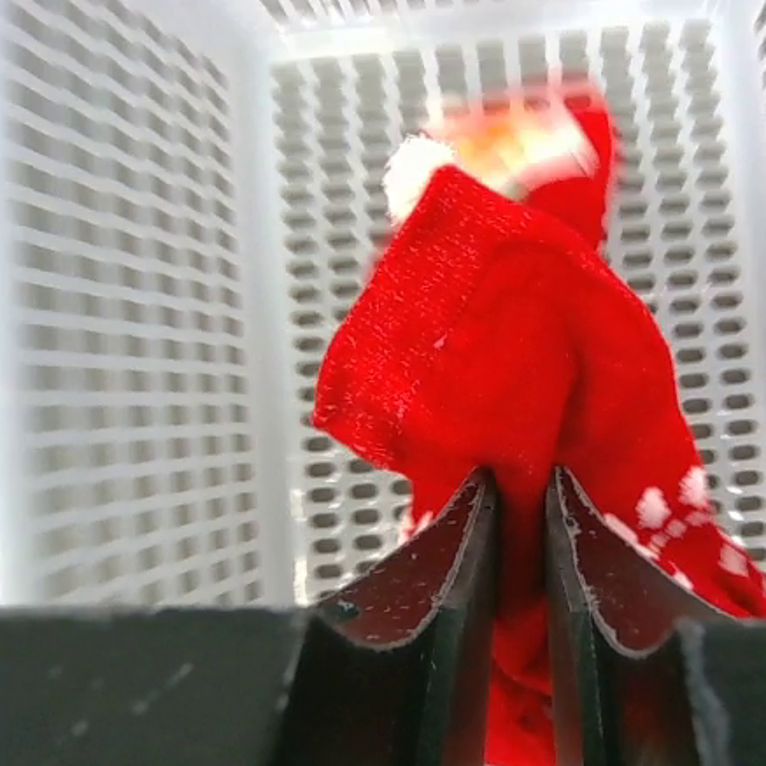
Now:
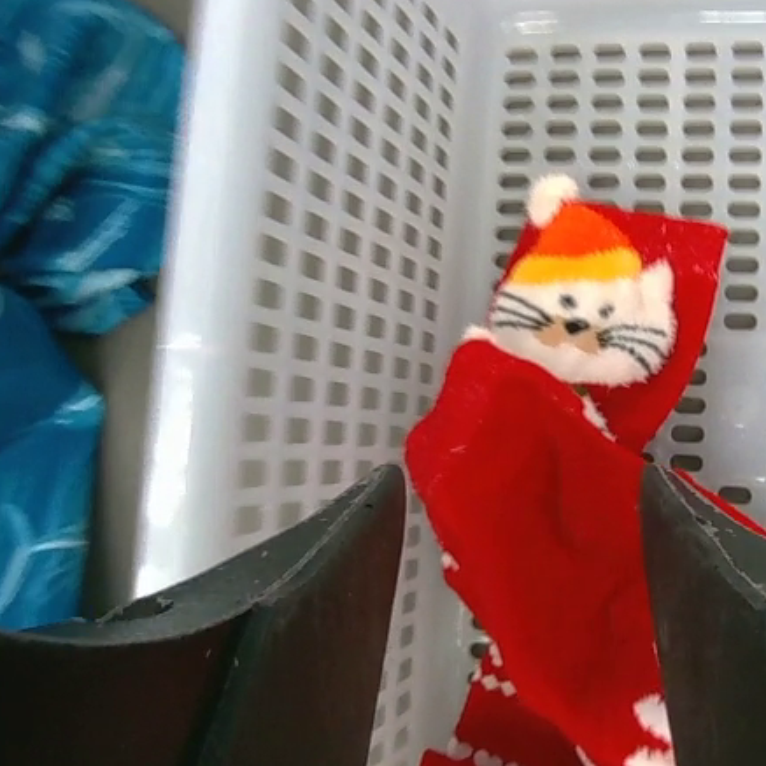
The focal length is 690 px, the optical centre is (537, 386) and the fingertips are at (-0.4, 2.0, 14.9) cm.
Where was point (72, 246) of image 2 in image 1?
out of view
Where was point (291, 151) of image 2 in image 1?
[47, 204]
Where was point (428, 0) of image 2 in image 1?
[180, 36]
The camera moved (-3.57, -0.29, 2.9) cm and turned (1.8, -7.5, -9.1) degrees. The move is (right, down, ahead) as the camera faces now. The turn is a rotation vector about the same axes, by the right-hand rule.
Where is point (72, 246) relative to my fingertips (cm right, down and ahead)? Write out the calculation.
In image 1: out of view, so can't triangulate
Estimated depth ≈ 23.9 cm
Right of the camera ≈ -16.4 cm
Down from the camera ≈ -4.9 cm
From the fingertips = (right, down, depth) - fingertips = (-16.4, -4.9, 23.9) - (-0.4, 2.0, 14.9) = (-16.0, -6.9, 9.0) cm
Would closing now pinch that exact spot? no
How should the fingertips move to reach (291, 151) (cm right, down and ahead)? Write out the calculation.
In image 1: (47, 204)
Lens distortion: small
Without the rotation = (47, 204) rotated by (-1.8, 7.5, 9.1) degrees = (204, 178)
Shift in x = 204 - 291 = -87 px
Pixels from centre = 204 - 537 = -333 px
Depth = (focal length · move right - pixels from centre · move ahead) / shift = (690 · (-3.57) - (-333) · 2.9) / (-87) = (-2463.3 - (-965.7)) / (-87) = -1497.6 / (-87) = 17.2 cm
Right of the camera = (x - centre x) · depth / focal length = (291 - 537) · 17.2 / 690 = -6.1 cm
Down from the camera = (y - centre y) · depth / focal length = (151 - 386) · 17.2 / 690 = -5.9 cm
From the fingertips = (right, down, depth) - fingertips = (-6.1, -5.9, 17.2) - (-0.4, 2.0, 14.9) = (-5.7, -7.9, 2.3) cm
Would closing now pinch that exact spot? no
